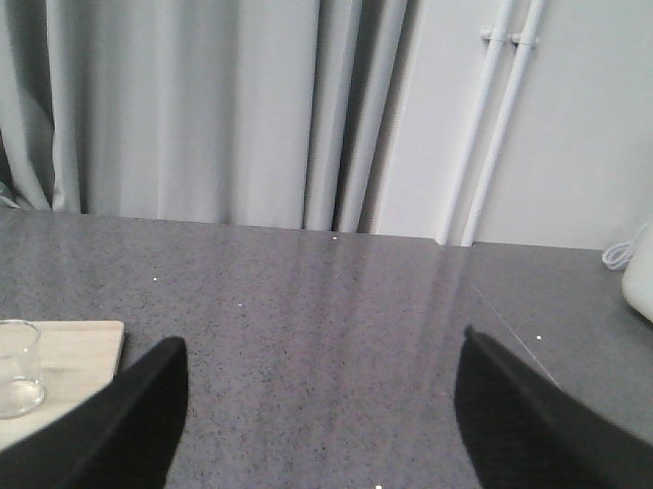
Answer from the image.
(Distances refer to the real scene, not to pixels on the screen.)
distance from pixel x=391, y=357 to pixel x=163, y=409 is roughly 48 centimeters
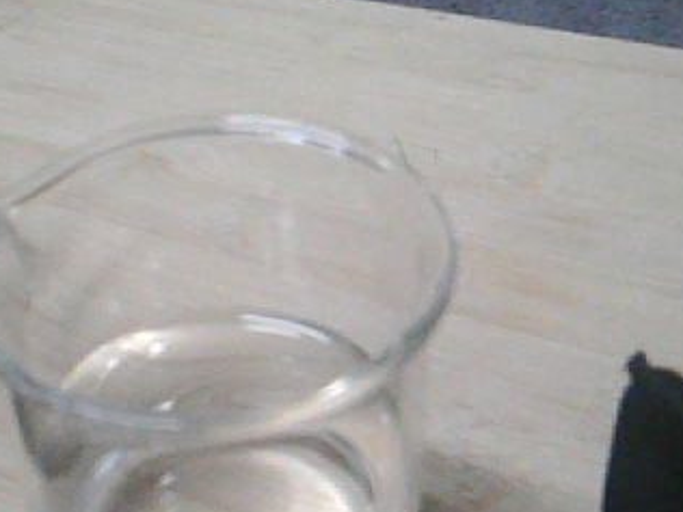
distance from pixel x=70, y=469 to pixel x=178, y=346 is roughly 4 centimeters
